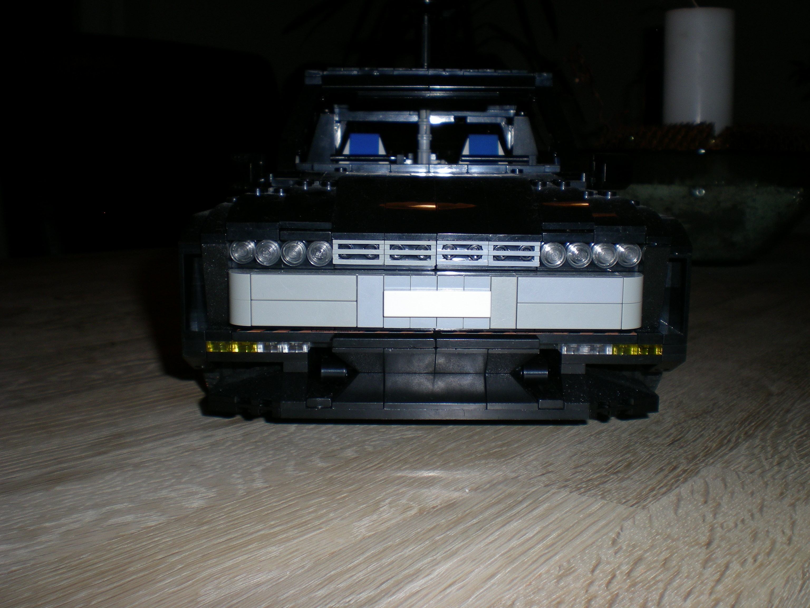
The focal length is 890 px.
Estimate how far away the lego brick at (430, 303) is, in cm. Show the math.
Endpoints: (383, 303), (491, 303)
Real span ≈ 3.2 cm
Apparent span = 491 − 383 = 108 px
Distance from the camera = focal length × real span ÷ apparent span = 890 × 3.2 ÷ 108 = 26.4 cm
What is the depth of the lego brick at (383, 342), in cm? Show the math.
Endpoints: (332, 343), (435, 343)
Real span ≈ 3.3 cm
Apparent span = 435 − 332 = 103 px
Distance from the camera = focal length × real span ÷ apparent span = 890 × 3.3 ÷ 103 = 28.5 cm
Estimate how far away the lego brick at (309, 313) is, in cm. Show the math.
Endpoints: (251, 312), (356, 314)
Real span ≈ 3.2 cm
Apparent span = √((356 − 251)² + (314 − 312)²) = 105 px
Distance from the camera = focal length × real span ÷ apparent span = 890 × 3.2 ÷ 105 = 27.1 cm
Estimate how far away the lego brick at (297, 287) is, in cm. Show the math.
Endpoints: (250, 286), (356, 287)
Real span ≈ 3.2 cm
Apparent span = √((356 − 250)² + (287 − 286)²) = 106 px
Distance from the camera = focal length × real span ÷ apparent span = 890 × 3.2 ÷ 106 = 26.9 cm
